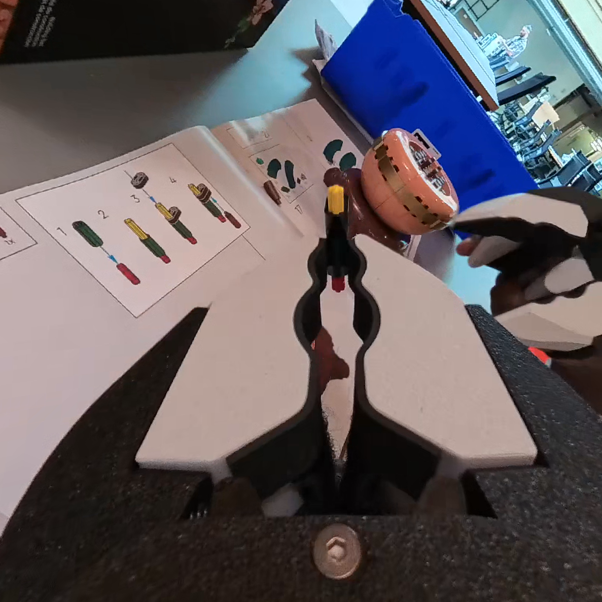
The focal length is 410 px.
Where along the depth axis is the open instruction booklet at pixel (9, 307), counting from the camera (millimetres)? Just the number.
136
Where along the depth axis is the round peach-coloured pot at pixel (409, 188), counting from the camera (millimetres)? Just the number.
254
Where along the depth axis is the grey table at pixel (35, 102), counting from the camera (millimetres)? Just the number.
177
